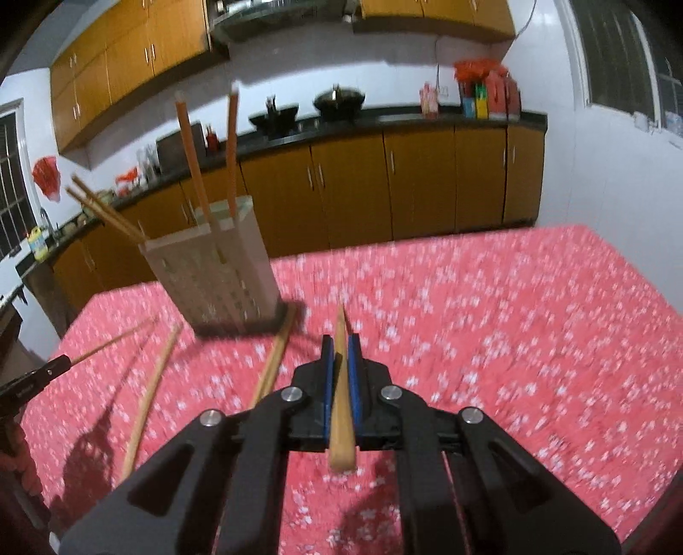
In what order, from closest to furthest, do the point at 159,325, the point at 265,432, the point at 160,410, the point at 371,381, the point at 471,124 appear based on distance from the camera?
1. the point at 265,432
2. the point at 371,381
3. the point at 160,410
4. the point at 159,325
5. the point at 471,124

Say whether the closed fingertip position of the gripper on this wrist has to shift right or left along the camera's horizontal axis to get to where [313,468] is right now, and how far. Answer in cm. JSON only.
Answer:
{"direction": "left", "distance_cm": 2.2}

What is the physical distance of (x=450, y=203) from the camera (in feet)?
4.695

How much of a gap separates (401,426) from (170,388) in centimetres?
28.7

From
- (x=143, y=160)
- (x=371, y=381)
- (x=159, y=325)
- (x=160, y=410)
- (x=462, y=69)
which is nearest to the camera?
(x=371, y=381)

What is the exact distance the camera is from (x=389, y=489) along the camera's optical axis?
0.142m

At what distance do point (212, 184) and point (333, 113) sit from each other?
80.0 centimetres

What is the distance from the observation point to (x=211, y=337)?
0.302m

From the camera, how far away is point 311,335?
0.286 metres

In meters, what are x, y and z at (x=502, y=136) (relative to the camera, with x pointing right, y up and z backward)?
(0.974, 0.854, -1.183)

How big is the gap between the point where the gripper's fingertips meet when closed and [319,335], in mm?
158

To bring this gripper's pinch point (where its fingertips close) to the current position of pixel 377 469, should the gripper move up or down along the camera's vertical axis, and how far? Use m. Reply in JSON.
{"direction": "down", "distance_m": 0.107}

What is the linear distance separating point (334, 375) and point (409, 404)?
34 millimetres

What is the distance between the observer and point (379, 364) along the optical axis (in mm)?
97

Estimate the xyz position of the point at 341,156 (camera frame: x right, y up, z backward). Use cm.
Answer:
(0.4, 62.5, -123.8)

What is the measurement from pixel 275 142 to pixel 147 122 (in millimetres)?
1323

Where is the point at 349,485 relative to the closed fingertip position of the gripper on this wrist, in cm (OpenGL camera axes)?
(0.5, -11.7, -2.0)

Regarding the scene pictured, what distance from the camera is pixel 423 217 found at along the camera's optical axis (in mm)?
1470

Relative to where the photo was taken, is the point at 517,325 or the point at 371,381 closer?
the point at 371,381

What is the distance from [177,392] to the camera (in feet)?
0.767

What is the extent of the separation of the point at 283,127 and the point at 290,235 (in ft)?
2.115

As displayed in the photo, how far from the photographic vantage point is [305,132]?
1209 mm

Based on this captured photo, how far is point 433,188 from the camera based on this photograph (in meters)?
1.369

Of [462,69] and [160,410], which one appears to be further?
[462,69]

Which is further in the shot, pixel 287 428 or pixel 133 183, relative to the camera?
pixel 133 183

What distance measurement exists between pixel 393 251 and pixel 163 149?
201.0cm

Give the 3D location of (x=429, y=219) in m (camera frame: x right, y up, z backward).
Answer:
(0.534, 0.355, -1.482)
